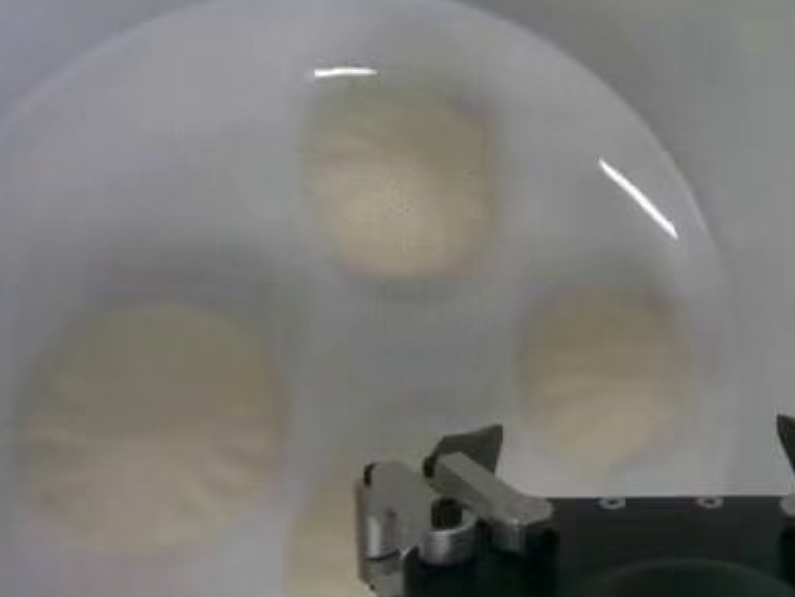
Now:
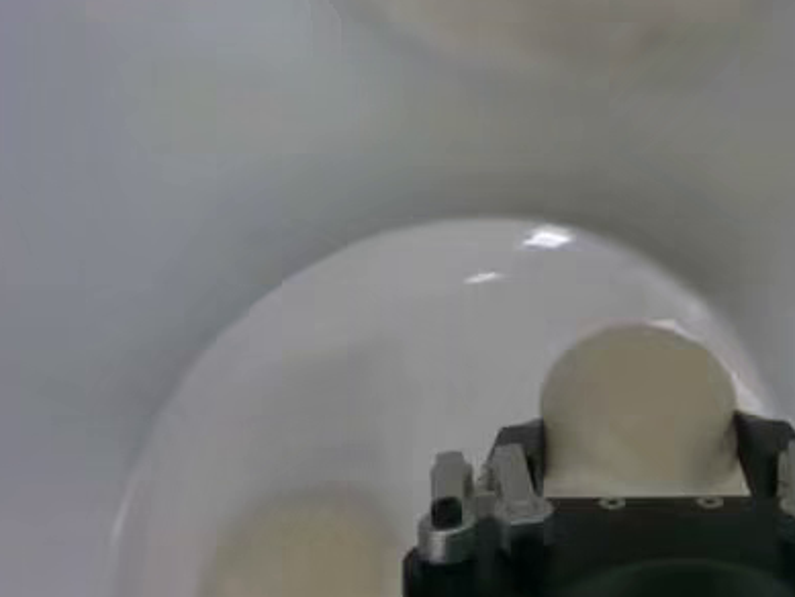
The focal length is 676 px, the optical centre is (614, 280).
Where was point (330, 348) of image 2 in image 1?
[191, 122]
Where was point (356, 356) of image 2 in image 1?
[226, 138]
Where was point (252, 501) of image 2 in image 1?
[92, 307]
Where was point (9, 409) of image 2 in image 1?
out of view
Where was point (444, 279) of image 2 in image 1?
[332, 49]
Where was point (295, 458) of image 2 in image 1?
[150, 258]
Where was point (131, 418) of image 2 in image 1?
out of view
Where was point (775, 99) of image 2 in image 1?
out of view
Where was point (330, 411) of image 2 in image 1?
[194, 204]
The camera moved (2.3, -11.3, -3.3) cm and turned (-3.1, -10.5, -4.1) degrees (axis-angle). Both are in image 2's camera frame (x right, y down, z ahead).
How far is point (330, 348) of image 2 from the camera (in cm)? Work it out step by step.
Same point in image 1: (191, 122)
Lens distortion: small
Corrected for the turn = (191, 122) rotated by (3.1, 10.5, 4.1) degrees = (355, 75)
Disparity in y = 75 - 348 = -273 px
Pixels from centre = 75 - 280 = -205 px
Depth = (focal length * move down - pixels from centre * move ahead) / disparity = (676 * (-11.3) - (-205) * (-3.3)) / (-273) = (-7638.8 - 676.5) / (-273) = -8315.3 / (-273) = 30.5 cm
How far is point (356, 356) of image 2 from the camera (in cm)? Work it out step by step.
Same point in image 1: (226, 138)
Lens distortion: small
Corrected for the turn = (226, 138) rotated by (3.1, 10.5, 4.1) degrees = (384, 91)
Disparity in y = 91 - 356 = -265 px
Pixels from centre = 91 - 280 = -189 px
Depth = (focal length * move down - pixels from centre * move ahead) / disparity = (676 * (-11.3) - (-189) * (-3.3)) / (-265) = (-7638.8 - 623.7) / (-265) = -8262.5 / (-265) = 31.2 cm
